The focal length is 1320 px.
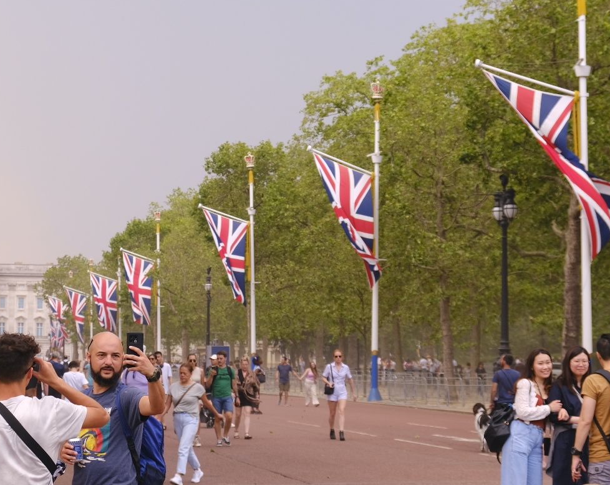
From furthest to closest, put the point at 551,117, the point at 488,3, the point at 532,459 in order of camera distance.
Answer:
the point at 488,3, the point at 551,117, the point at 532,459

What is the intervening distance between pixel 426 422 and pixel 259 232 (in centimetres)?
4420

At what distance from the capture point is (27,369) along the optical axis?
552 cm

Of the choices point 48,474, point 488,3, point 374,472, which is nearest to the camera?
point 48,474

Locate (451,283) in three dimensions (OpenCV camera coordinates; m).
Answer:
(5.64, 1.59, 50.69)

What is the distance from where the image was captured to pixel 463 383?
45897 mm

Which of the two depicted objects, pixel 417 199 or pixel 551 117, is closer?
pixel 551 117

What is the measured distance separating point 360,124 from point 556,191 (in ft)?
74.4

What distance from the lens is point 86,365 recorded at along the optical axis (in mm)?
73147

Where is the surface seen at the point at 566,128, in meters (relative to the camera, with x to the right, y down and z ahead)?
(4.61, -2.01, 23.34)

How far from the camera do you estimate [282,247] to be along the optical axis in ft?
234

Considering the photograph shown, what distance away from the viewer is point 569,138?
3403 cm

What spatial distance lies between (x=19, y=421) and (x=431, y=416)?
33.2 meters

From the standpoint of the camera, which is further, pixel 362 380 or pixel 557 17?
pixel 362 380

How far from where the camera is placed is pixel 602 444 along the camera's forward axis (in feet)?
30.8

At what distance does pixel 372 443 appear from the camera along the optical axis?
81.2 feet

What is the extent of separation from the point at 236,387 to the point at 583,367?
53.6 ft

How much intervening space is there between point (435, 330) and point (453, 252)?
2100cm

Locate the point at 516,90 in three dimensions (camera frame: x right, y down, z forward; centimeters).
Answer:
(377, -272, 2355)

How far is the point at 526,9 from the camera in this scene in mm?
38531

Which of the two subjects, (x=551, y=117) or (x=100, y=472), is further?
(x=551, y=117)

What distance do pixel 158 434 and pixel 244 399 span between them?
1957cm

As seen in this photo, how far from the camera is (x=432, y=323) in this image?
204ft
